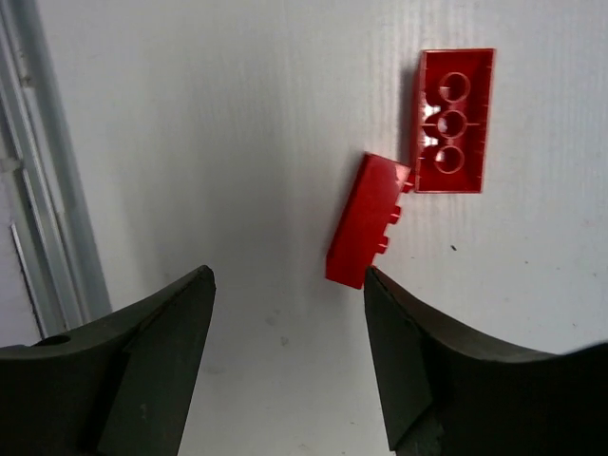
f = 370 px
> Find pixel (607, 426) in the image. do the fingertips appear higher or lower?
The fingertips are higher in the image.
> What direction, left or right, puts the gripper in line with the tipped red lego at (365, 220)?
Easy: right.
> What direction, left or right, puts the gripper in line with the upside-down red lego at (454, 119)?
Going by the photo, right.
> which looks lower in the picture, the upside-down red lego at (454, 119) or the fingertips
In the picture, the fingertips appear lower than the upside-down red lego at (454, 119).
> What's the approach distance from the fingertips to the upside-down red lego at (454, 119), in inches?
Looks like 2.7 inches.
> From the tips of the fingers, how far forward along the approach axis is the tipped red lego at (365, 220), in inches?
1.3 inches ahead.
